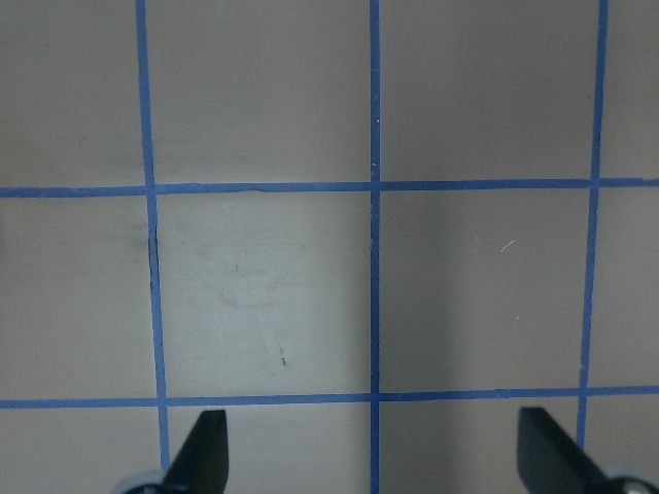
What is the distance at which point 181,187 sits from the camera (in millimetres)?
507

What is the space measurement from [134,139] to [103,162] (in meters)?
0.04

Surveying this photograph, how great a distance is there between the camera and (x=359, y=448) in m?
0.55

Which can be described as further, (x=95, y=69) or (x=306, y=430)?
(x=306, y=430)

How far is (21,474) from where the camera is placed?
0.54m

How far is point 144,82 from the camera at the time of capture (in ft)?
1.62

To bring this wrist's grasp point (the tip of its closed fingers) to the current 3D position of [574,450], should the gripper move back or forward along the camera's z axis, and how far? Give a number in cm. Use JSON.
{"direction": "back", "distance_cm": 4.2}

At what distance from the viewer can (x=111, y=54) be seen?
1.604ft

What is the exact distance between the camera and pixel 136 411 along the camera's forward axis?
0.54m

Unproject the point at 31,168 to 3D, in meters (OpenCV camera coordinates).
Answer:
(-0.319, -0.082, 0.500)

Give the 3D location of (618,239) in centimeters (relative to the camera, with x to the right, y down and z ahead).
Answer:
(31.5, -0.8, 52.7)

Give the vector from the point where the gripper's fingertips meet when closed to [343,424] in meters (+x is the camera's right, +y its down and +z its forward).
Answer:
(-0.001, 0.145, 0.383)

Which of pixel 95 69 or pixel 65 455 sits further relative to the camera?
pixel 65 455

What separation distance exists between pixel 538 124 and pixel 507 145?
0.131 feet

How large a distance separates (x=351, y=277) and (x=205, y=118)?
22.9cm

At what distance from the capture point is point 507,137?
510 millimetres

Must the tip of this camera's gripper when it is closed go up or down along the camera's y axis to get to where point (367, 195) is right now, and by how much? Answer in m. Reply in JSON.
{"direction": "up", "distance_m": 0.114}

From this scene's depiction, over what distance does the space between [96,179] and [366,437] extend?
16.19 inches

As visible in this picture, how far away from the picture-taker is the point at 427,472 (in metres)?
0.55

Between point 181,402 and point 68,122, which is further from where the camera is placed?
point 181,402

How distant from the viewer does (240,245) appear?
0.52 meters

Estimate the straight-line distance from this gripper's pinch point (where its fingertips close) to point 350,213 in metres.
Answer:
0.37

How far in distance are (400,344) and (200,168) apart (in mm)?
291

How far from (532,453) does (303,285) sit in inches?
15.71

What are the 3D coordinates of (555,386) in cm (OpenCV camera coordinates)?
(25.3, 16.1, 54.5)
